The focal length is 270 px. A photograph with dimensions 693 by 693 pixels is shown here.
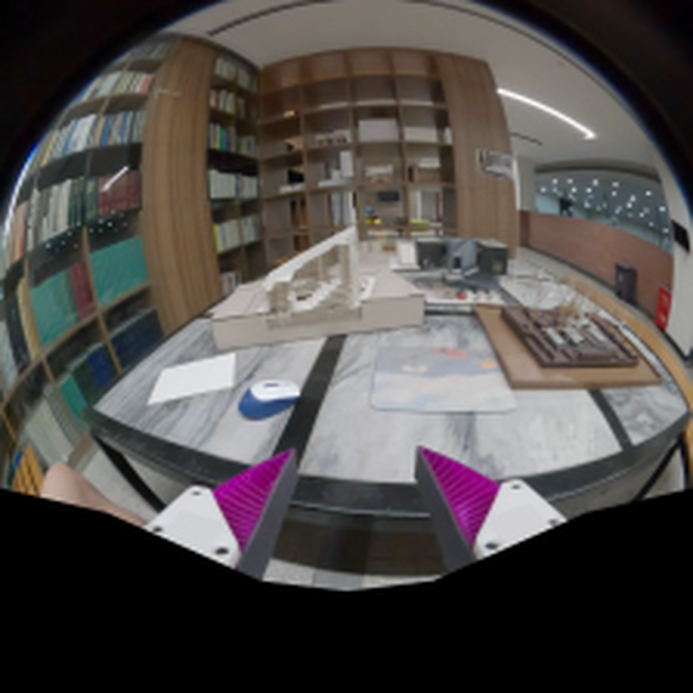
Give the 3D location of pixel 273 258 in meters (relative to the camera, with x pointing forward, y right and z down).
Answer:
(3.246, -0.933, -1.117)

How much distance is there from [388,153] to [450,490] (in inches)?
143.52

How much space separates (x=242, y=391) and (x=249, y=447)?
15.2 cm

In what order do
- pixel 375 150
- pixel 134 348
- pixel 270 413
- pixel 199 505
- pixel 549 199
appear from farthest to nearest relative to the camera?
1. pixel 549 199
2. pixel 375 150
3. pixel 134 348
4. pixel 270 413
5. pixel 199 505

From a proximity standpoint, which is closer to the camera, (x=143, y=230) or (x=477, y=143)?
(x=143, y=230)

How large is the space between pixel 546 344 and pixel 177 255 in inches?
81.27

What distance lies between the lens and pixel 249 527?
3.20 inches

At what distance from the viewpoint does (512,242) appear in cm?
246.2

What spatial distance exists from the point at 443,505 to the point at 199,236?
2.250 meters

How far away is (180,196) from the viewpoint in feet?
4.802

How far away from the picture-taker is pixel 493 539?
2.38 inches

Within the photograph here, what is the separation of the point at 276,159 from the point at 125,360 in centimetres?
277.5

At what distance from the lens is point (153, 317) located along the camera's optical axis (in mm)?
1363

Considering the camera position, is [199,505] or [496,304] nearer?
[199,505]

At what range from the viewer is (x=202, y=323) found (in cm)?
84.2

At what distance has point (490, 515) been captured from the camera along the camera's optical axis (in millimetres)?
75

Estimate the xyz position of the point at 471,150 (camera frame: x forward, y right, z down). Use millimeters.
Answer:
(2076, 1337, -2100)

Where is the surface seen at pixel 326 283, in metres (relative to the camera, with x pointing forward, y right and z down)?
(0.705, -0.055, -0.167)

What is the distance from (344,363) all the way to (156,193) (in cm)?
177.0

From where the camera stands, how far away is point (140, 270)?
1.268 meters

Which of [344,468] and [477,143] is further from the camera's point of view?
[477,143]

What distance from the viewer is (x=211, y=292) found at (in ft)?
6.570

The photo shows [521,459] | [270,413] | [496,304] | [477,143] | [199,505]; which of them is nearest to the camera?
[199,505]
